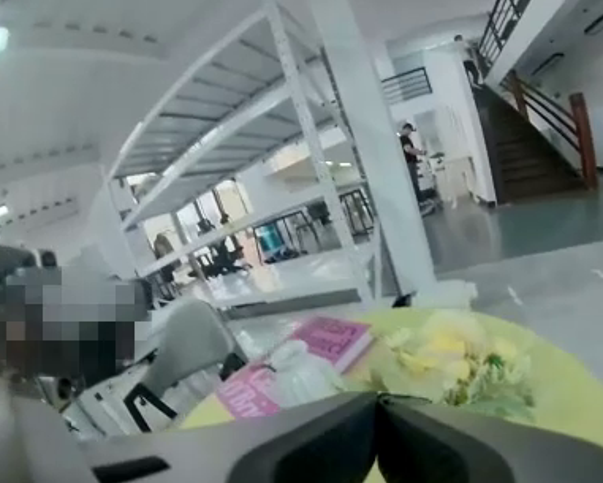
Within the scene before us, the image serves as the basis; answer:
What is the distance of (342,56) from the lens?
1197 millimetres

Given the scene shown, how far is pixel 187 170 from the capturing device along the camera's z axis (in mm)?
1428

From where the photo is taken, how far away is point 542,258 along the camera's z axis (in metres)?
1.023

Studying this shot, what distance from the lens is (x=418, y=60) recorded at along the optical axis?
18.271ft

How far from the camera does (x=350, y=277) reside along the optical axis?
1.048 m

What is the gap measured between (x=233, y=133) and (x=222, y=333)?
0.913 metres

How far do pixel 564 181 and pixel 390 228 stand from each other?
117.18 inches

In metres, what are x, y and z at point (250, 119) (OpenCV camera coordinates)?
(-0.250, -0.554, 1.092)

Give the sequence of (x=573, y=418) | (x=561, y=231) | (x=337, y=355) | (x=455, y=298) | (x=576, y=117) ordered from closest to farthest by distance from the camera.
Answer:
(x=573, y=418)
(x=337, y=355)
(x=455, y=298)
(x=561, y=231)
(x=576, y=117)

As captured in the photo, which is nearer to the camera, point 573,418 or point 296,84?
point 573,418

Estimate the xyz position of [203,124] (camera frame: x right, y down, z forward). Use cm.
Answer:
(-81.0, -92.5, 188.6)

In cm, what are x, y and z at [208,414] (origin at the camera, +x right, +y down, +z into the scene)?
(-17.5, 27.8, 35.0)

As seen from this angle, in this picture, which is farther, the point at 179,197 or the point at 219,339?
the point at 179,197

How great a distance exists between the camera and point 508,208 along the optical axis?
2.128 metres

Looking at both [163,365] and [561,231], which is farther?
[561,231]

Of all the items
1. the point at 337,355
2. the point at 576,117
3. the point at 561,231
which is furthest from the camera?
the point at 576,117

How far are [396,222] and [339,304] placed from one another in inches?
37.33

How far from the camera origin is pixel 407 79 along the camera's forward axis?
5633 mm

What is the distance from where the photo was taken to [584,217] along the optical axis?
3.565ft

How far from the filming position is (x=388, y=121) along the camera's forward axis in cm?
118.9

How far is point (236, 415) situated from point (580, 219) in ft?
8.273

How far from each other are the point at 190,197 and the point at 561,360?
8.032 feet

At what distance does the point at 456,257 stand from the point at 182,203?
7.925ft
